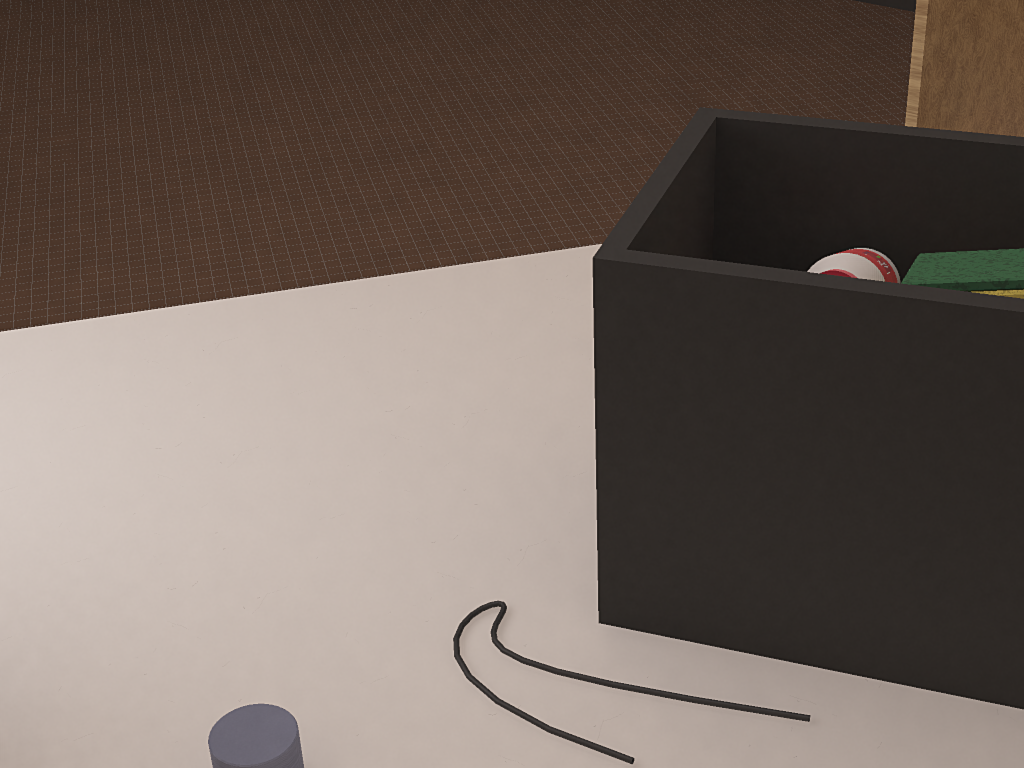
Compute the depth difference, pixel (x=690, y=230) minus pixel (x=288, y=734). Give it in inches. Answer: 5.0
At what distance from the camera does pixel (x=503, y=405) appear? Give it in inches. Answer: 41.3
Determine the distance from pixel (x=827, y=523) to pixel (x=690, y=230). Give it in inches. Answer: 7.5
So how far away from us is pixel (x=733, y=600) in this picture? Give it in inches. Answer: 32.0
Which of pixel (x=827, y=523) and pixel (x=772, y=98) is at the greater distance from the camera? Answer: pixel (x=772, y=98)
What is the Euclidean distance between pixel (x=733, y=600) and pixel (x=288, y=734)? Give it in inches. Answer: 9.3
From the camera, how far is pixel (x=809, y=325)? Give it in inches. Answer: 28.3
